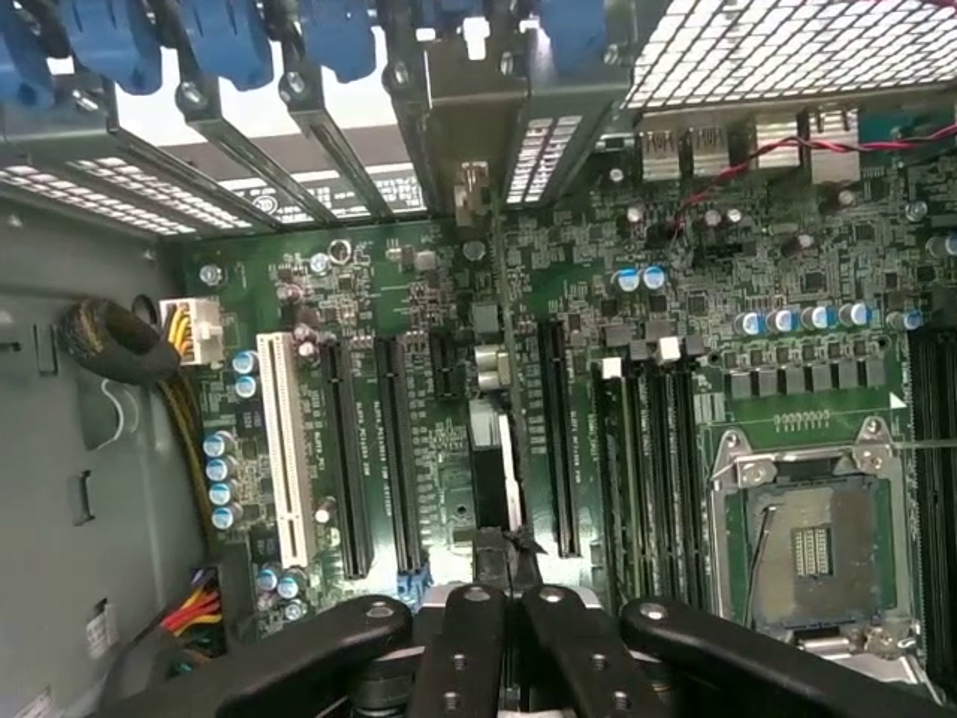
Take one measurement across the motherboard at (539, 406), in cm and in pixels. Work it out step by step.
Real span ≈ 28.1 cm
Edge pixels: (202, 406), (932, 406)
Span in pixels = 932 − 202 = 730 px
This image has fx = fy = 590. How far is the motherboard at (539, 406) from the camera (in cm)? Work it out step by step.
Depth = focal length × real span ÷ span in pixels = 590 × 28.1 ÷ 730 = 22.7 cm
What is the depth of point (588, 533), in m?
0.227
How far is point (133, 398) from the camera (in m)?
0.191
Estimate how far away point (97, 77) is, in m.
0.111
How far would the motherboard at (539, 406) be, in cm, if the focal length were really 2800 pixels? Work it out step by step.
Depth = focal length × real span ÷ span in pixels = 2800 × 28.1 ÷ 730 = 107.8 cm
